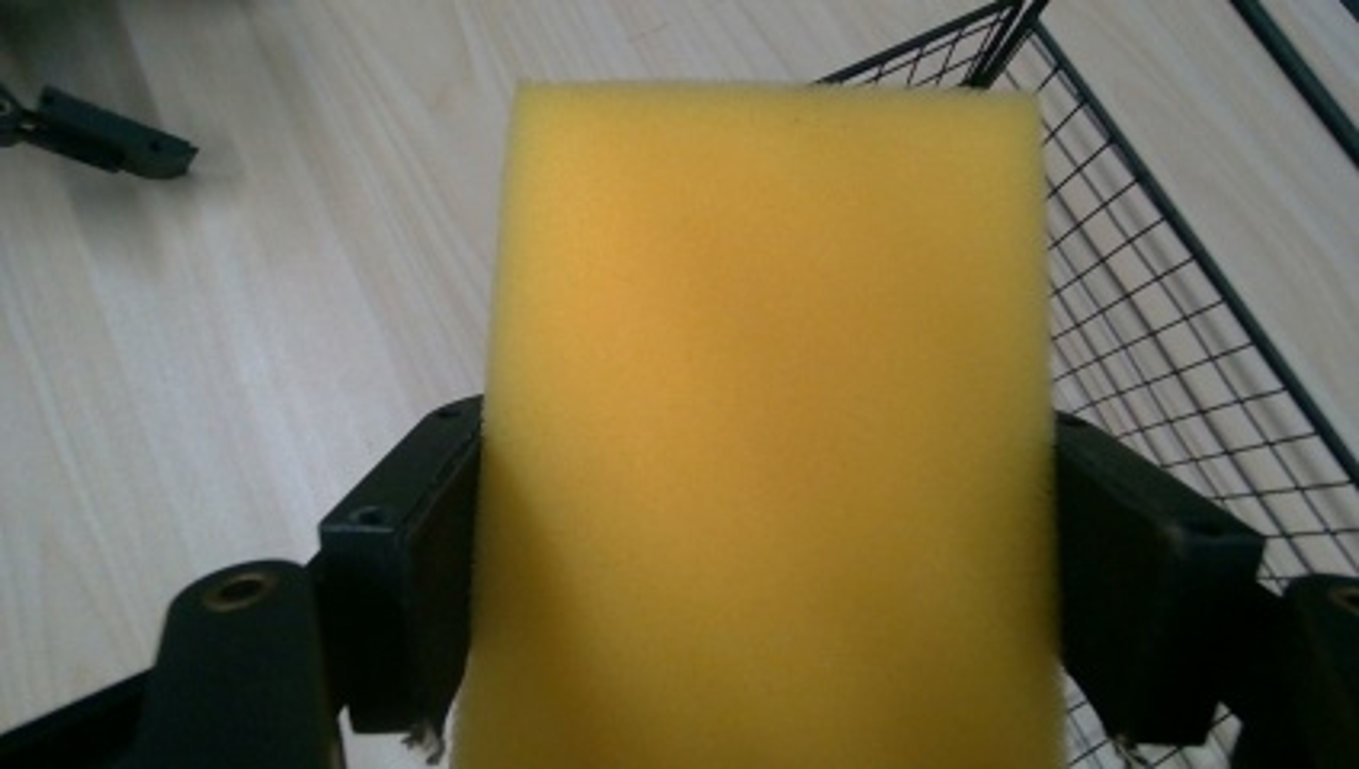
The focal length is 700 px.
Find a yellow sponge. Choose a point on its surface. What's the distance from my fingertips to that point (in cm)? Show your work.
Where the fingertips would meet: pixel (732, 437), depth ≈ 11.2 cm
Yellow sponge: pixel (761, 600), depth ≈ 7.9 cm
Forward = object depth − fingertip depth = 7.9 − 11.2 = -3.3 cm
Right of the fingertips ≈ 0.1 cm
Down from the fingertips ≈ 1.6 cm
Straight-line distance = √(forward² + right² + down²) = √((-3.3)² + 0.1² + 1.6²) = 3.7 cm
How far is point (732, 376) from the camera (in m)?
0.081
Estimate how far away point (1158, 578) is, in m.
0.066
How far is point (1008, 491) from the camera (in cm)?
8.0
